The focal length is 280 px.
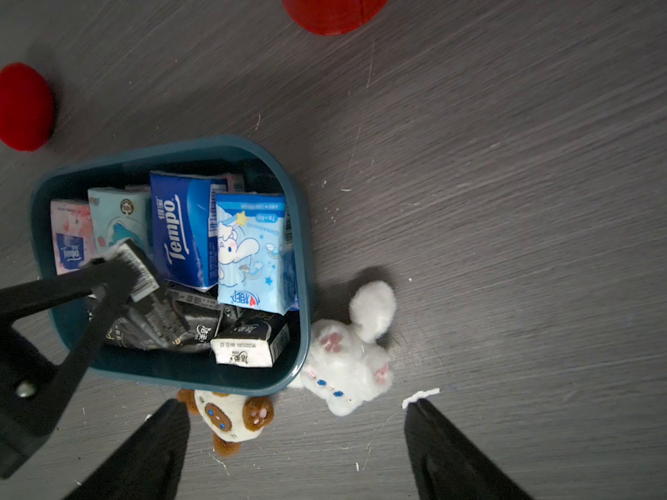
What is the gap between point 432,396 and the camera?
0.234 meters

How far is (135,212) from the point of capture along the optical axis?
193 mm

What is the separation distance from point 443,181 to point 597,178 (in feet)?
0.275

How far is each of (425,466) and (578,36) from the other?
224mm

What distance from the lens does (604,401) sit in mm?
207

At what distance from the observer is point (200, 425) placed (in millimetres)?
304

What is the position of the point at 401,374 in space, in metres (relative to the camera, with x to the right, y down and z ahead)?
(0.054, 0.095, 0.236)

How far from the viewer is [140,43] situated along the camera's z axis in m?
0.236

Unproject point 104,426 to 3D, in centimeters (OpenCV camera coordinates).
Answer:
(-31.2, 22.5, 35.0)

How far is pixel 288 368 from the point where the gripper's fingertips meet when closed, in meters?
0.098

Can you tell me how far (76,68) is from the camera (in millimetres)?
257

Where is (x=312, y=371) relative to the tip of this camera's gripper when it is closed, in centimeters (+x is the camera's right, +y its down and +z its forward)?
(-0.8, 3.3, 11.3)

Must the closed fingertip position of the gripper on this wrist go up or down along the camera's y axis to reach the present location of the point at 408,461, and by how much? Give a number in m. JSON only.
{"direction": "down", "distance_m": 0.119}

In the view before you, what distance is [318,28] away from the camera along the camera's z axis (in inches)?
7.69

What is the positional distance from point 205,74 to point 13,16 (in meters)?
0.253

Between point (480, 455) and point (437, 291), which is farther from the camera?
point (437, 291)

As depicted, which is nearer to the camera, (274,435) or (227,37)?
(227,37)

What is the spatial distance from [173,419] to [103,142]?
0.996ft

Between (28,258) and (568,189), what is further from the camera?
(28,258)

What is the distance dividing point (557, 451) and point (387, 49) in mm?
292

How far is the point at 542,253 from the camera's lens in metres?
0.199

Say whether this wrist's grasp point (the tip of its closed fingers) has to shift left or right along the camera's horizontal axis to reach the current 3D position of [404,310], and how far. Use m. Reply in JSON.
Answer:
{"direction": "right", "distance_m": 0.063}

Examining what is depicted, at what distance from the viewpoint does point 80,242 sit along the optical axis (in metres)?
0.208

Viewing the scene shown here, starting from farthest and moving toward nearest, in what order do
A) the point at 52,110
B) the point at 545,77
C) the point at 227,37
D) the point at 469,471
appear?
the point at 52,110
the point at 227,37
the point at 545,77
the point at 469,471

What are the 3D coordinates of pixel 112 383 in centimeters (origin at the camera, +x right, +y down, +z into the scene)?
(-28.2, 15.9, 32.9)

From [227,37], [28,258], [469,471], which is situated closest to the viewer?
[469,471]

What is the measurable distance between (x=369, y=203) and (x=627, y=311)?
0.171m
